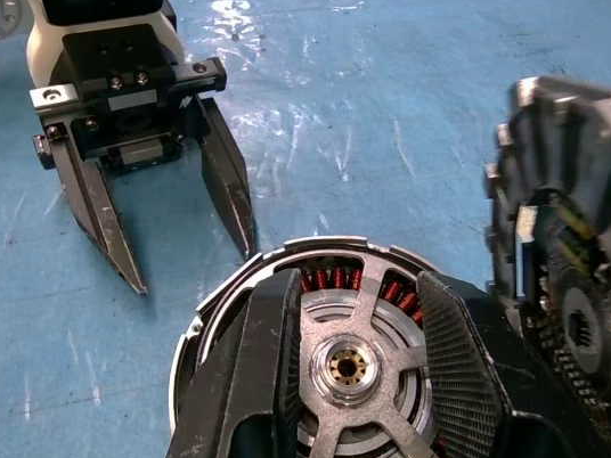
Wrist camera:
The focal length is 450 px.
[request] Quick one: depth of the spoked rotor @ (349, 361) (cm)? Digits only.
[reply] 10.4
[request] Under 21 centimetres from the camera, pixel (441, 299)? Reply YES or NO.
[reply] YES
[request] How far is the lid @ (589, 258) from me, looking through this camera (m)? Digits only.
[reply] 0.065
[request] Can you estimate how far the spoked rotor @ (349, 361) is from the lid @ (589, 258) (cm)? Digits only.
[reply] 5.6
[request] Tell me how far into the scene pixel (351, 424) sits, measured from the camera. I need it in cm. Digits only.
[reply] 9.5
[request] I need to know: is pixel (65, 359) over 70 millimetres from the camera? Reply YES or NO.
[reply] YES
